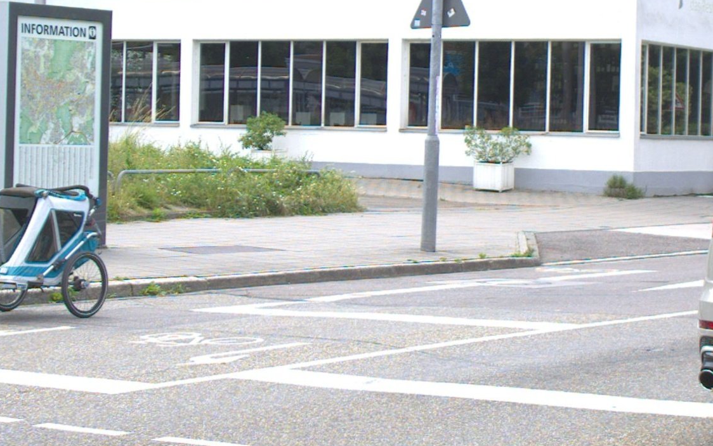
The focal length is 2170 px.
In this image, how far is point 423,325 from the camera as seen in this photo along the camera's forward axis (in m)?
15.6

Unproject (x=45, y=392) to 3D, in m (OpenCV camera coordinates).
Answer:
(-1.67, 0.90, 11.67)

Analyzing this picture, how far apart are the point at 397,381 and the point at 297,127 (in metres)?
25.8

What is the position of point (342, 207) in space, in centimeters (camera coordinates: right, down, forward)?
(-18, -20, 2867)

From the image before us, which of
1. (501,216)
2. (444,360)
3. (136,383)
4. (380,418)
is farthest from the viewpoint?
(501,216)

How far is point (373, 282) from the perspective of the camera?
2054cm

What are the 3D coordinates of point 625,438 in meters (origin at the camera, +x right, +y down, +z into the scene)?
(1.24, 0.99, 10.11)

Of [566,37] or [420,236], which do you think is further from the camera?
[566,37]

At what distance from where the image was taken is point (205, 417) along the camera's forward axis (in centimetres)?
1079

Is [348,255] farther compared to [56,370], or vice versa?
[348,255]

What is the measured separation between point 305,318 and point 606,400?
204 inches

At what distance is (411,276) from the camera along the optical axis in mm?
21263

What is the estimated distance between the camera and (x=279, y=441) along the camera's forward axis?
32.6 ft

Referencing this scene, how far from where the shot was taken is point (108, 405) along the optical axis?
438 inches

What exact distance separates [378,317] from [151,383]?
4335 millimetres

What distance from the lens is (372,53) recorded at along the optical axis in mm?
44945

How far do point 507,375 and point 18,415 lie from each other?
309 centimetres

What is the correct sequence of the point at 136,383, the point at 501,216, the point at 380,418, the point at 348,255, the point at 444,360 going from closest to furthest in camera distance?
the point at 380,418 → the point at 136,383 → the point at 444,360 → the point at 348,255 → the point at 501,216

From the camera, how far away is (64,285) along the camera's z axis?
15938mm

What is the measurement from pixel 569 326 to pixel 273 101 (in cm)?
2344

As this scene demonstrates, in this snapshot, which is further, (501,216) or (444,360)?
(501,216)

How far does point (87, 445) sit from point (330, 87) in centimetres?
3334

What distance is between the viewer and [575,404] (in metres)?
11.3
